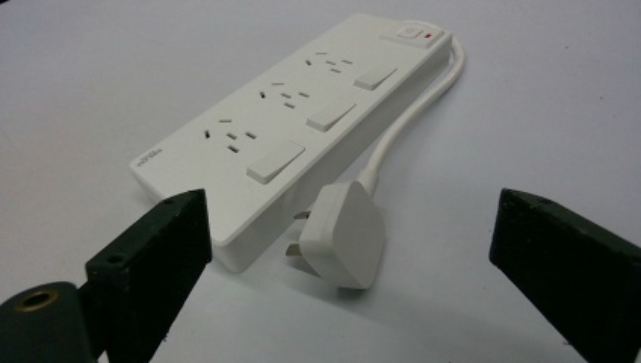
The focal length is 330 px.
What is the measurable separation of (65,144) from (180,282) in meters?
0.23

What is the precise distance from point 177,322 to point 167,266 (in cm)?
8.6

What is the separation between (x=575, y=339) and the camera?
0.232ft

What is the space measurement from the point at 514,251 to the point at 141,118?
25.4 centimetres

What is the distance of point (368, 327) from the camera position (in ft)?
0.43

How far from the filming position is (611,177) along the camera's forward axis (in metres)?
0.16

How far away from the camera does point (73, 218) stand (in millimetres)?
189

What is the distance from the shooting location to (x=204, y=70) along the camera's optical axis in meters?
0.29

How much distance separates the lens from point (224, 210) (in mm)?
146

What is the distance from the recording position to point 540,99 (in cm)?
20.9

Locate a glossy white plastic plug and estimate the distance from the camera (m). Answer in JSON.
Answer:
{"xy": [343, 233], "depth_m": 0.122}

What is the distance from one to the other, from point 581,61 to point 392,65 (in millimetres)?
141

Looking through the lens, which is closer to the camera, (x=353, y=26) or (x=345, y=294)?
(x=345, y=294)

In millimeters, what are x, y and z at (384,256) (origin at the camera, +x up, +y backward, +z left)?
(-34, -150, -30)

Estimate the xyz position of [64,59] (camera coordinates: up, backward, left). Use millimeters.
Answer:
(127, -340, 266)

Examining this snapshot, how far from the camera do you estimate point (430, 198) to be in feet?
0.55

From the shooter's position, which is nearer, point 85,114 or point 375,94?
point 375,94

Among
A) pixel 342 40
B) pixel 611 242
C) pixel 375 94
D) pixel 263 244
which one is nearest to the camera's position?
pixel 611 242
